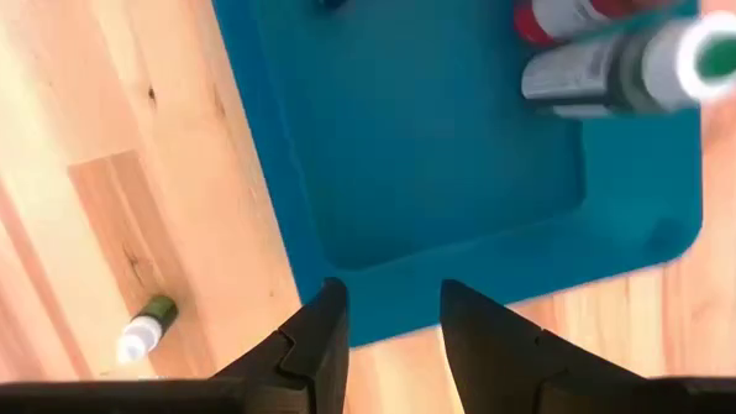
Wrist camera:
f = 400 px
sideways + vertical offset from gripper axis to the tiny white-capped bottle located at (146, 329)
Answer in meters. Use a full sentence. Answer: The alignment correction needed for the tiny white-capped bottle located at (146, 329) in gripper coordinates is 0.12 m to the left and 0.07 m down.
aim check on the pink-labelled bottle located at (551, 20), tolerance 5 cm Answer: No
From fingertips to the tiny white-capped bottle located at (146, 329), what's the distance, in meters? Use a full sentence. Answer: Measured at the fingertips, my distance to the tiny white-capped bottle located at (146, 329) is 0.16 m.
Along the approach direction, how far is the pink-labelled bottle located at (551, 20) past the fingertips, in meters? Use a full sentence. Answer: Along the tool axis, the pink-labelled bottle located at (551, 20) sits beyond the tool tip by 0.11 m.
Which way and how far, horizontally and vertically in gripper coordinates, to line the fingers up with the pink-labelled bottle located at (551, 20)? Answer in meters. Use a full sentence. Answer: In the gripper frame, pointing the fingers straight at the pink-labelled bottle located at (551, 20) calls for a shift of 0.08 m to the right and 0.08 m up.
